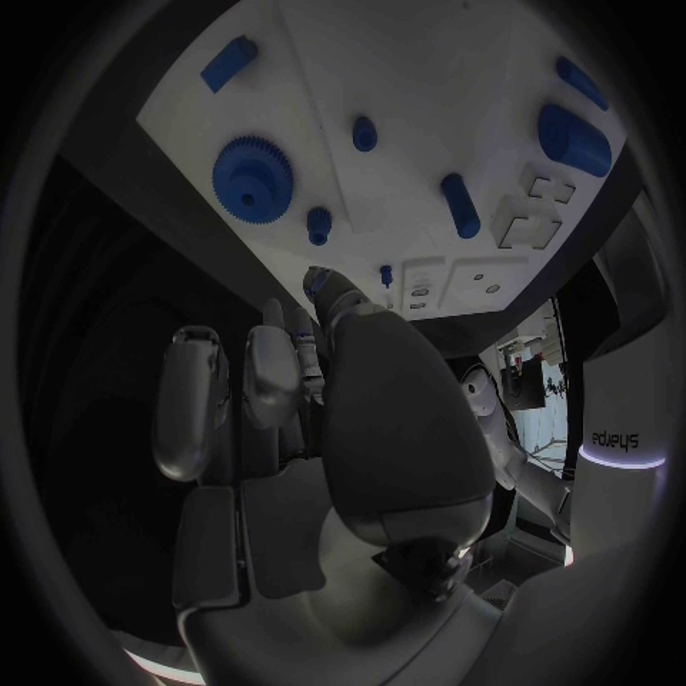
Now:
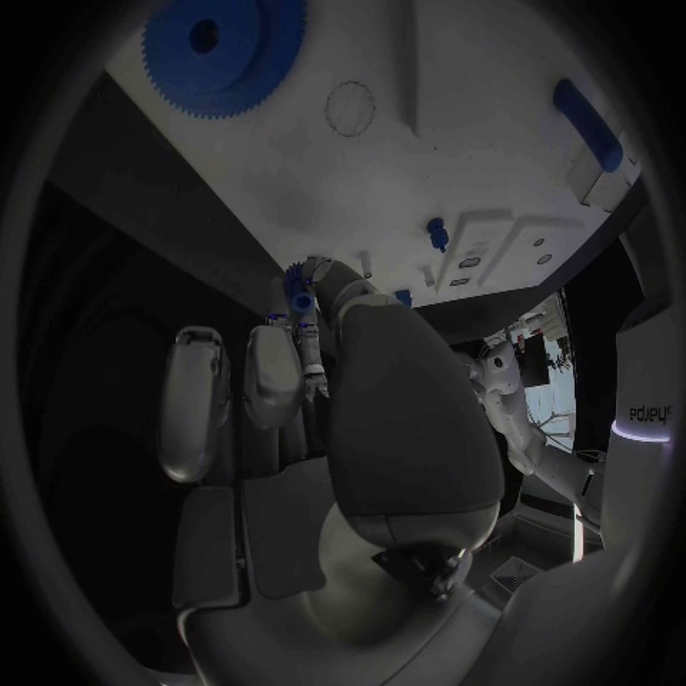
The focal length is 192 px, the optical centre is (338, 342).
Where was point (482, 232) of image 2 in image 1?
[421, 272]
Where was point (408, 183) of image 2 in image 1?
[359, 248]
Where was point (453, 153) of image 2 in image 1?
[384, 231]
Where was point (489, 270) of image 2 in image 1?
[442, 298]
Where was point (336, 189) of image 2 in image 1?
[316, 252]
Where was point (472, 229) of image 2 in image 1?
[410, 272]
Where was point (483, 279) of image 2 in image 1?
[440, 304]
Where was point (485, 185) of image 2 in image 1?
[414, 244]
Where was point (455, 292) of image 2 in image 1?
[417, 313]
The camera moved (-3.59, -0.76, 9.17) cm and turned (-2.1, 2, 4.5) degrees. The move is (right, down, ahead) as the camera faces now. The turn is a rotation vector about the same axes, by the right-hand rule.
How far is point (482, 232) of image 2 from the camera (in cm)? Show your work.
In image 1: (421, 272)
Lens distortion: too large to triangulate
Depth by eye ≈ 13.0 cm
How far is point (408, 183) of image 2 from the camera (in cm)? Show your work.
In image 1: (359, 248)
Lens distortion: too large to triangulate
Depth by eye ≈ 10.2 cm
